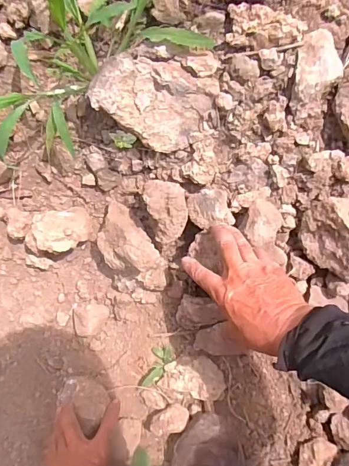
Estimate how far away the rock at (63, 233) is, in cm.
55.2
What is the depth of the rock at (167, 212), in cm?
48.3
